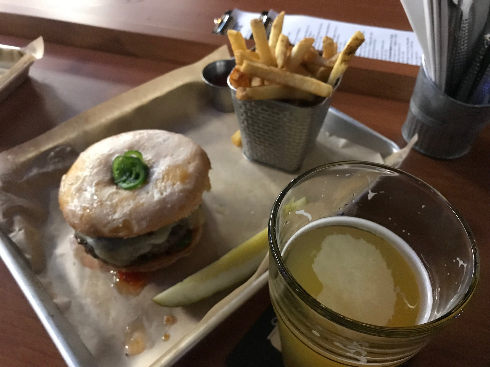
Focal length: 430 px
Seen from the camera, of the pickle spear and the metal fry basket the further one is the metal fry basket.
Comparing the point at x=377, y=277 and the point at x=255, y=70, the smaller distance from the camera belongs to the point at x=377, y=277.
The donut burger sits 31.3 cm from the camera.
